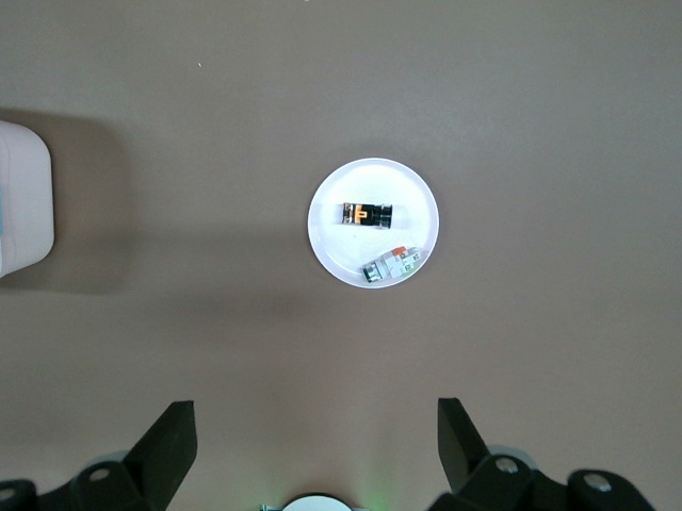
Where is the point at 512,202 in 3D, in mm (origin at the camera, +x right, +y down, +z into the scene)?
(242, -78, 590)

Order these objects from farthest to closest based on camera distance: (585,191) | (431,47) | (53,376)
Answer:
(53,376) → (585,191) → (431,47)

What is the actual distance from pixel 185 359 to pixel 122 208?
24.8cm

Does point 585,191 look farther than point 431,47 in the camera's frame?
Yes

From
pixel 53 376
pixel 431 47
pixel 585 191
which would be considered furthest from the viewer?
pixel 53 376

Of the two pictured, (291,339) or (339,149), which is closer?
(339,149)

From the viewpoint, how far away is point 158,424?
13.0cm

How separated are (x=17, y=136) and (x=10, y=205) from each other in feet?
0.318

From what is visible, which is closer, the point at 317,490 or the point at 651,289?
the point at 651,289

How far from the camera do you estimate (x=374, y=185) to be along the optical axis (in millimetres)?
586

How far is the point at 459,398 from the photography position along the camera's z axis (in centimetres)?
65.1

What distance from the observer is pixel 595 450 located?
0.669 meters

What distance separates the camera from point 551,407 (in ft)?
2.144

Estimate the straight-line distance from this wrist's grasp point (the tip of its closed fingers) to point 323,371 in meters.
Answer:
0.495

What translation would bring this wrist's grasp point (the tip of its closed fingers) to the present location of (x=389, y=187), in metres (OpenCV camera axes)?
(0.076, -0.158, 0.422)

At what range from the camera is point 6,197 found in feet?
1.584

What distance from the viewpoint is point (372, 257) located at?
606 mm

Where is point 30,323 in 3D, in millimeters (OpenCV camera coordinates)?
(-485, 102, 632)

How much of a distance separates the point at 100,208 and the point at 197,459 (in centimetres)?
43.0

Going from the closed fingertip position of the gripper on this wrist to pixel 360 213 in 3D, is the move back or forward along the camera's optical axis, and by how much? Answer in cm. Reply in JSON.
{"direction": "forward", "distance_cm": 39.5}

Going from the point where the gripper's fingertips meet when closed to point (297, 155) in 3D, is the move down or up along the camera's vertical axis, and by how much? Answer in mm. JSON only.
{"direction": "up", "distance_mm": 202}

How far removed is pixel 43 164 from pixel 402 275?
518mm

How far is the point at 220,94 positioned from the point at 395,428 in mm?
570

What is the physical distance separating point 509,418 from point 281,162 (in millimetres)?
535

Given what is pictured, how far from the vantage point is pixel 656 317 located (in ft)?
2.040

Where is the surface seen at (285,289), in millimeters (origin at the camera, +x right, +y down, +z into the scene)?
(-87, 48, 618)

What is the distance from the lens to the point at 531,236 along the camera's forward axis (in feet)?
1.966
